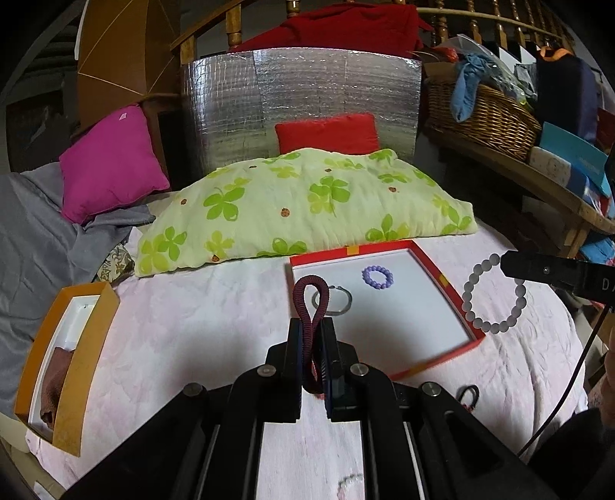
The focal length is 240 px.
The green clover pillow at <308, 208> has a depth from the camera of 18.9 inches.
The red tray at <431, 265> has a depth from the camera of 16.3 inches.
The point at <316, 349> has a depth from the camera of 4.6 inches.
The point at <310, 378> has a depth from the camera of 4.3 inches.
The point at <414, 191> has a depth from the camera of 20.1 inches.
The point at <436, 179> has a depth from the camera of 40.6 inches.
